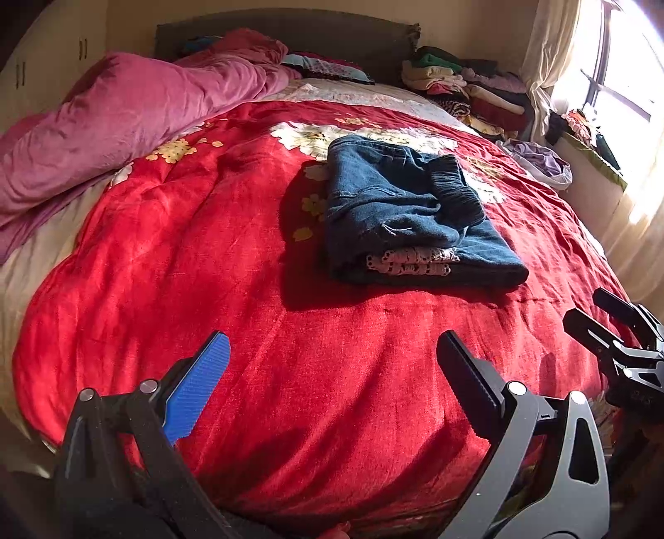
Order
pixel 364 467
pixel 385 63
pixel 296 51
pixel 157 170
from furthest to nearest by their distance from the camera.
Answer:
1. pixel 385 63
2. pixel 296 51
3. pixel 157 170
4. pixel 364 467

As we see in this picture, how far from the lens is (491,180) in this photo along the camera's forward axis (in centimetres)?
38.7

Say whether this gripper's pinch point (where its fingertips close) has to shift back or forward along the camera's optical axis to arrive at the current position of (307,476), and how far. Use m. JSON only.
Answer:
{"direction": "back", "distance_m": 0.029}

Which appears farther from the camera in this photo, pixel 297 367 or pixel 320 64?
pixel 320 64

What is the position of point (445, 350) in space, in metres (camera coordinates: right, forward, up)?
(0.050, 0.100, -0.038)

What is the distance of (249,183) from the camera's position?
0.241m

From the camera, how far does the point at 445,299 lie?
18.4cm

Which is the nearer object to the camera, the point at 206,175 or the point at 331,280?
the point at 331,280

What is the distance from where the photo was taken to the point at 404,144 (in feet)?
1.339

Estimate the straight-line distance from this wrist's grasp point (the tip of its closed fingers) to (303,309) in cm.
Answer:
3.9

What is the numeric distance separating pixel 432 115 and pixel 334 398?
3.531 ft

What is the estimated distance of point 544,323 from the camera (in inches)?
7.01

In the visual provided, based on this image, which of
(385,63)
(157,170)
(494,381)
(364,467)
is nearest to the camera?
(494,381)

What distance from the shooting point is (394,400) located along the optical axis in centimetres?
13.3

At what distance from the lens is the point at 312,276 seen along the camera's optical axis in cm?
18.4

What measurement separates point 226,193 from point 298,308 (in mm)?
145

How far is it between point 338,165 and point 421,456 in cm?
23.5

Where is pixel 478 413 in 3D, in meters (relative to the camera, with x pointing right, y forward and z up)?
(0.050, 0.065, -0.050)

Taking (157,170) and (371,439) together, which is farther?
(157,170)

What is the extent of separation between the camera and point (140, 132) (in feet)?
0.959

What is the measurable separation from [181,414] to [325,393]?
0.087m

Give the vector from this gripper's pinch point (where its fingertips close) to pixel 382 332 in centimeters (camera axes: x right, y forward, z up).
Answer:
(3.3, 3.0, -1.0)

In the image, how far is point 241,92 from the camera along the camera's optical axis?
22.51 inches

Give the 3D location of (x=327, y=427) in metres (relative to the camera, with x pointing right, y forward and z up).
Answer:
(-0.002, 0.120, -0.090)

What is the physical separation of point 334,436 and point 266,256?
134mm

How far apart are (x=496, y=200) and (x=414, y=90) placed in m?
1.654

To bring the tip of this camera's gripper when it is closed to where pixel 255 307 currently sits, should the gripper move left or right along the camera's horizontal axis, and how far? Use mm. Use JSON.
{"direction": "left", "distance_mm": 49}
